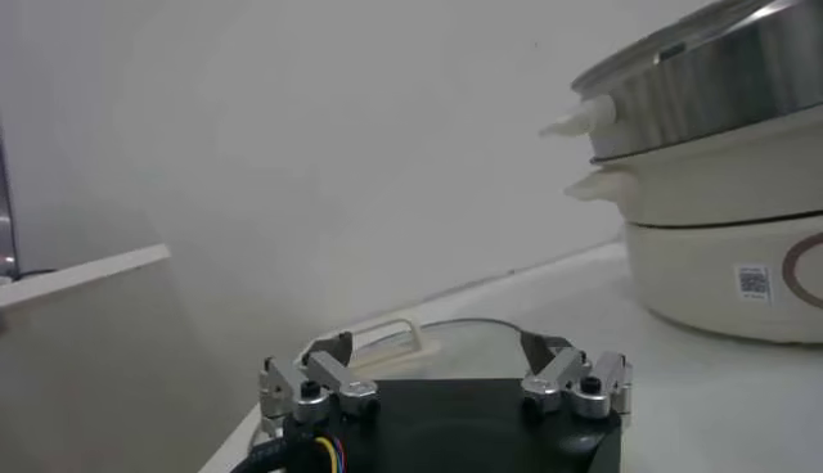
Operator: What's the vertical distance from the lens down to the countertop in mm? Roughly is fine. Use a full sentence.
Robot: The lens's height over the countertop is 174 millimeters.
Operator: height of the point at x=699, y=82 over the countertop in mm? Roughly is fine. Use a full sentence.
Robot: Measured up from the countertop, the point at x=699, y=82 is at 181 millimeters.
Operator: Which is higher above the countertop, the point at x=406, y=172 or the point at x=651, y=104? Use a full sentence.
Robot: Of the point at x=406, y=172 and the point at x=651, y=104, the point at x=406, y=172 is higher.
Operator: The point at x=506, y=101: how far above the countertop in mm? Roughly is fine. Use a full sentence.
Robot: Relative to the countertop, the height of the point at x=506, y=101 is 259 millimeters.
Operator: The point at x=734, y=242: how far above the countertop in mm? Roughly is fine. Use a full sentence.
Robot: Measured up from the countertop, the point at x=734, y=242 is at 80 millimeters.
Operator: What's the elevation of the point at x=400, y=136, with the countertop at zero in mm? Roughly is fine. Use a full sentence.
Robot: Relative to the countertop, the height of the point at x=400, y=136 is 264 millimeters.
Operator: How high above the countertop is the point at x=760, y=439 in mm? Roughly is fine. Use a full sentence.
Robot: Relative to the countertop, the height of the point at x=760, y=439 is 0 millimeters.
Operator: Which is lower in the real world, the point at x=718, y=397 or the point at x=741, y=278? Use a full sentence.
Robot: The one that's lower is the point at x=718, y=397.
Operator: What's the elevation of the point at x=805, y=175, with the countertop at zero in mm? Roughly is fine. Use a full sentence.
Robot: Measured up from the countertop, the point at x=805, y=175 is at 114 millimeters.
